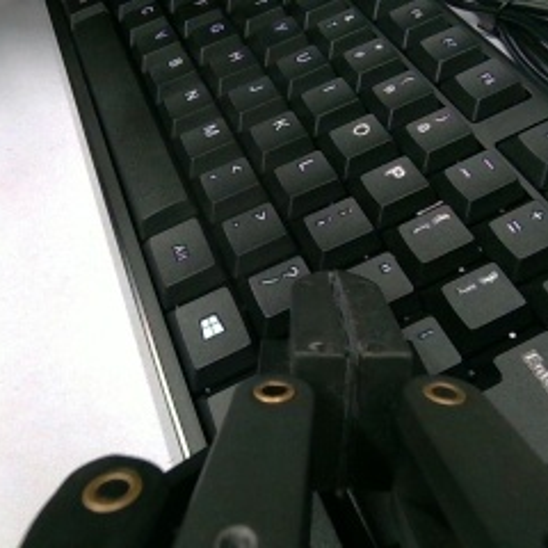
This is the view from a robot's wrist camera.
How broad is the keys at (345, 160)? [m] About 0.017 metres.
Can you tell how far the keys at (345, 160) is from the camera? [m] About 0.135 metres.
